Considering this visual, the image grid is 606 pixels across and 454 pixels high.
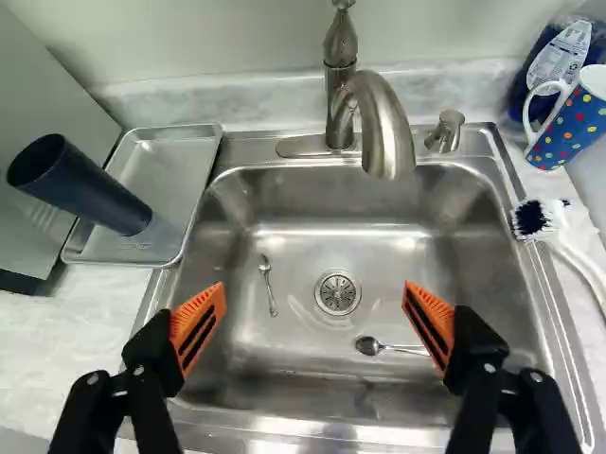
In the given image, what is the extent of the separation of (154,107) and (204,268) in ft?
1.22

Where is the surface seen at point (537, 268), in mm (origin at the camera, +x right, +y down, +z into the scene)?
(334, 46, 330)

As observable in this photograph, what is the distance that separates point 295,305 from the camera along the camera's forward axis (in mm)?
555

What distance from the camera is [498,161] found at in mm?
415

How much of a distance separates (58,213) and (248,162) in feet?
1.11

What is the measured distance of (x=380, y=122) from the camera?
0.684 ft

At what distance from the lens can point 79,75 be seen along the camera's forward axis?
45.5 centimetres

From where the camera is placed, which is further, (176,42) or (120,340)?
(176,42)

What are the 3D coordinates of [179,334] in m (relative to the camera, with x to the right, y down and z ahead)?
(-0.073, 0.053, 0.124)

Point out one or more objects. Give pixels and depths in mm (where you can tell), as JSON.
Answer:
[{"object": "tap", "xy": [383, 128], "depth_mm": 208}, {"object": "shallow metal tray", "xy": [169, 170], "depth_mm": 484}, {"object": "steel sink", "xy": [303, 224], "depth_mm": 602}, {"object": "dark blue cup", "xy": [96, 194], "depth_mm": 329}, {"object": "dotted mug", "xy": [576, 118]}]

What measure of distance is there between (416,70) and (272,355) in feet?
2.12

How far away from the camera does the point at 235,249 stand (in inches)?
21.37

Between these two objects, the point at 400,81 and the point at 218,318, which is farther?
the point at 400,81

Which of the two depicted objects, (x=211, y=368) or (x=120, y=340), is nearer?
(x=120, y=340)

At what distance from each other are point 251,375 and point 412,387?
333 mm

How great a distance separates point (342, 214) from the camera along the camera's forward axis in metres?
0.57

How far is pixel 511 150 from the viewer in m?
0.42

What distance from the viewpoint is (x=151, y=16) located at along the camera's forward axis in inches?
14.34
